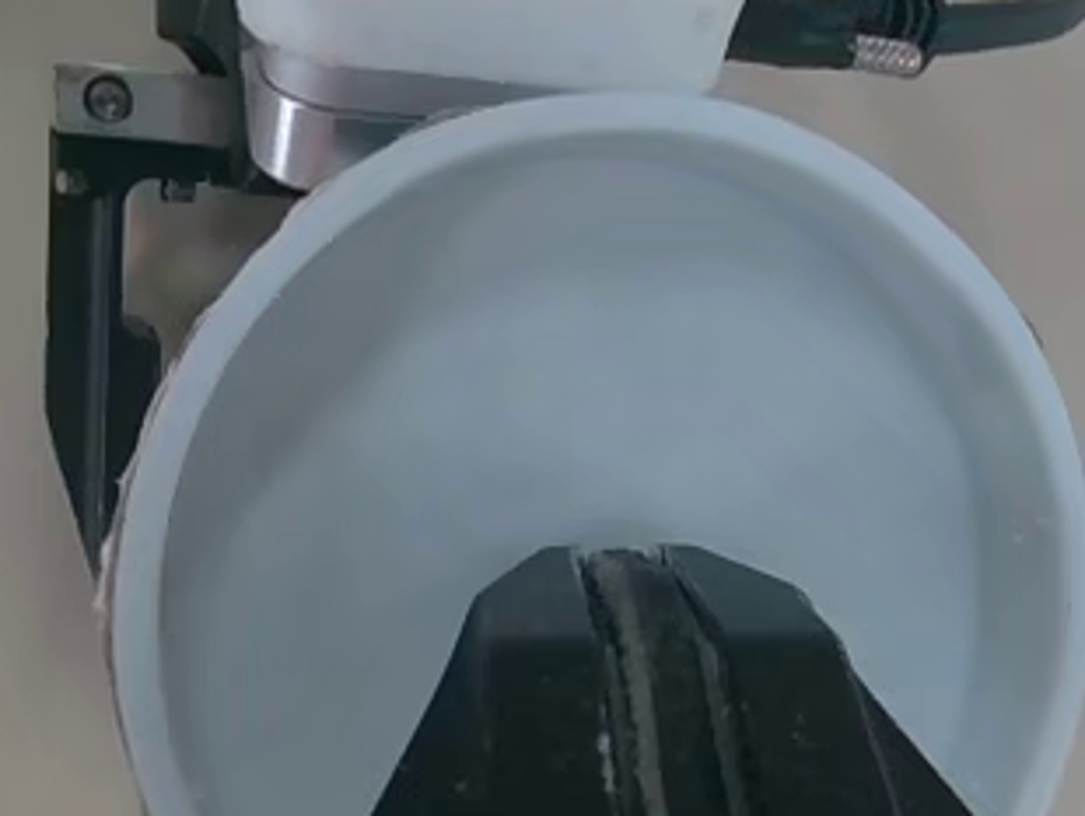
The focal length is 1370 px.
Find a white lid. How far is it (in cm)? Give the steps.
Position in the image: (579, 320)
Endpoints: (114, 620), (1065, 416)
Apparent span = sqrt((1065 - 114)**2 + (620 - 416)**2) = 973 px
True span ~ 7.0 cm
Depth = focal length * true span / apparent span = 1370 * 7.0 / 973 = 9.9 cm
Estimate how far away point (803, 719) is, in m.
0.069
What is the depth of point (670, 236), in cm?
9.9
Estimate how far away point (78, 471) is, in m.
0.193
